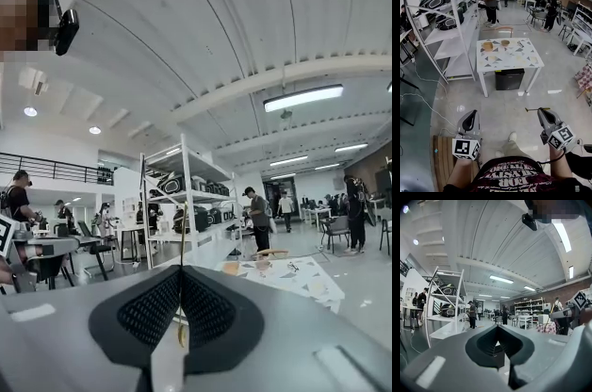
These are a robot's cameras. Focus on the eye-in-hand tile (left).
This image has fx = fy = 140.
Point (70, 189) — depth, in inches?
194.6 inches
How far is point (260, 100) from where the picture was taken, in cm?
199.8 centimeters
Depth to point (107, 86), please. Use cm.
121.0 centimeters
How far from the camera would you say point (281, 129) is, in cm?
296.0 centimeters
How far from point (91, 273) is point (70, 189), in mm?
4988 millimeters
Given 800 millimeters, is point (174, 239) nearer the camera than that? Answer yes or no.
no
